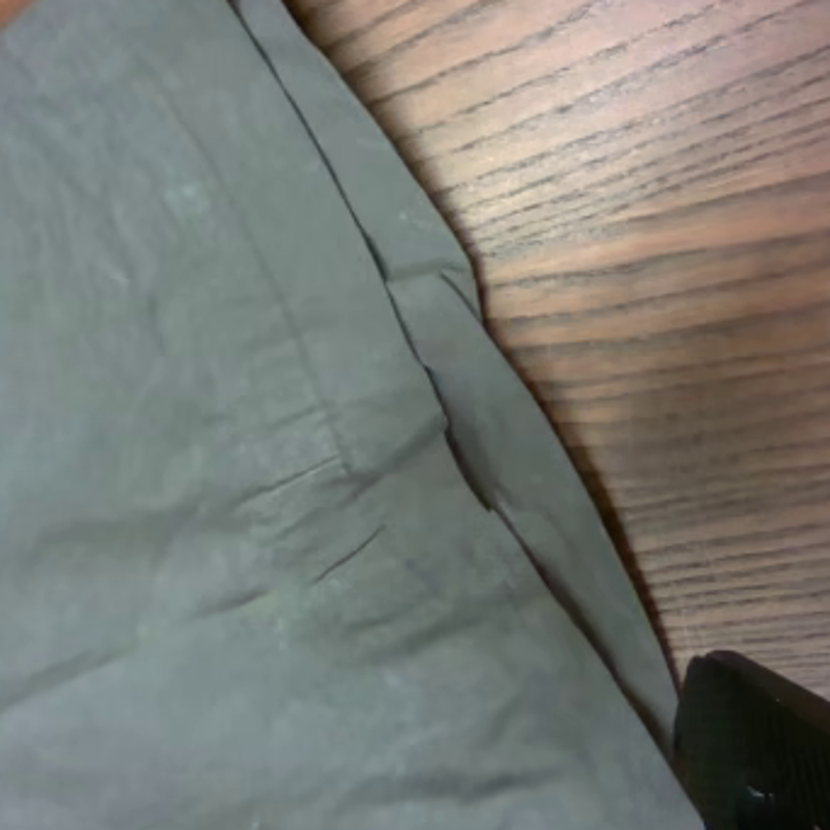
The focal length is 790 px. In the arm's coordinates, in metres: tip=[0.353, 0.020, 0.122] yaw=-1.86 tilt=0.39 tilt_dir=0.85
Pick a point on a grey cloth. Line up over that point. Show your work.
Grey cloth: pixel (71, 416)
Where the gripper would land: (485, 409)
Offset right in the picture ≈ -0.139 m
Offset up in the picture ≈ -0.017 m
Picture right, in the arm's axes = (cos(yaw), sin(yaw)) = (cos(-1.86), sin(-1.86)) = (-0.285, -0.958)
Picture up, in the arm's axes = (-sin(yaw), cos(yaw)) = (0.958, -0.285)
Move = offset right × picture right + offset up × picture up = -0.139 × (-0.285, -0.958) + (-0.017) × (0.958, -0.285) = (0.023, 0.138) m
New position = tip + move = (0.353, 0.020) + (0.023, 0.138) = (0.376, 0.158) m
Length of the move = √(0.023² + 0.138²) = 0.140 m
Already lined up (within 0.02 m)? 0.140 ≥ 0.02, so no
